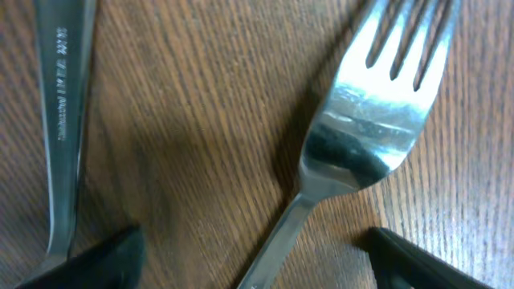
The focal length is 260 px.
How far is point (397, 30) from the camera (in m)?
0.068
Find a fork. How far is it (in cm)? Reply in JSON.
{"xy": [370, 117], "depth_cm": 6.5}
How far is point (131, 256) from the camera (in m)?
0.086
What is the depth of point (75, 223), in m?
0.093
